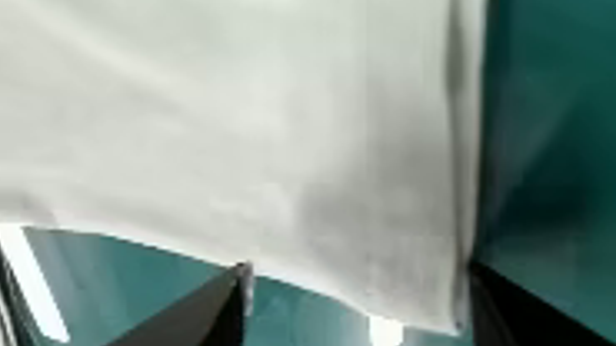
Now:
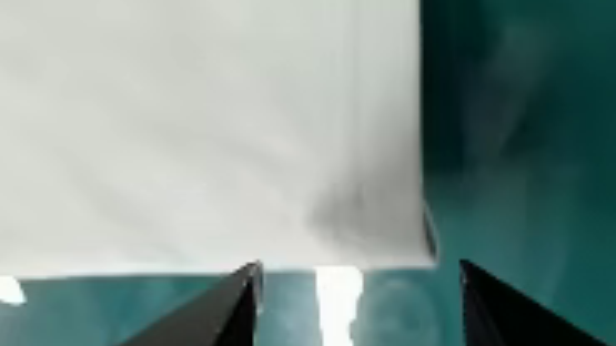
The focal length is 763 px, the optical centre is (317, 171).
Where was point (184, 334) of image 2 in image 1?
on the gripper
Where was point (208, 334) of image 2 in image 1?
on the gripper
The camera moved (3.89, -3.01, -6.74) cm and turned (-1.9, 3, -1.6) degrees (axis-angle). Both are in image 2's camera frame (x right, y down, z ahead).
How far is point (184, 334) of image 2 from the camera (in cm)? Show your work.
In image 1: it moves with the camera, so can't triangulate
Depth by eye ≈ 12.9 cm
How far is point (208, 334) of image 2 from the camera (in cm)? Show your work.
In image 1: it moves with the camera, so can't triangulate
Depth by eye ≈ 13.1 cm
